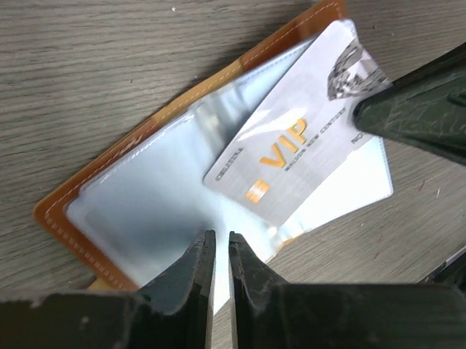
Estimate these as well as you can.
What's the horizontal direction, as seen in this image, that the card holder at [49, 210] should be moved to line up with the gripper? Format: JSON -> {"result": "right"}
The pale credit card doesn't move. Which way, right or left, does the card holder at [49, 210] need to travel in the image to reach it? Format: JSON -> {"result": "right"}
On screen, is the card holder at [49, 210] positioned down or up compared with the pale credit card? Format: JSON -> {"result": "down"}
